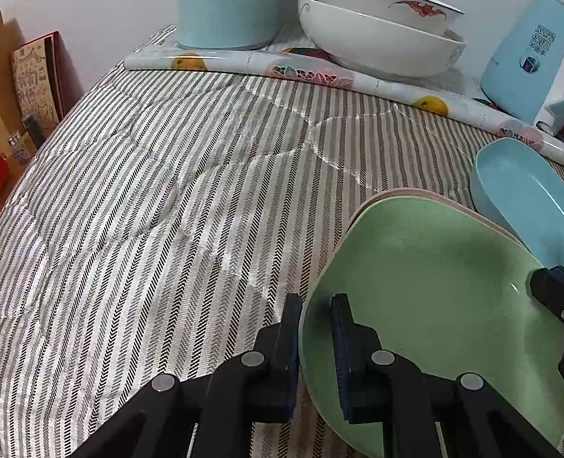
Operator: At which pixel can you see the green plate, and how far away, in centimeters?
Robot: x=429, y=293, 14.5 cm
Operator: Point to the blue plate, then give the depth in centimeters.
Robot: x=533, y=203, 19.1 cm
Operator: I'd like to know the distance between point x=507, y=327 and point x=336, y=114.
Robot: 21.0 cm.
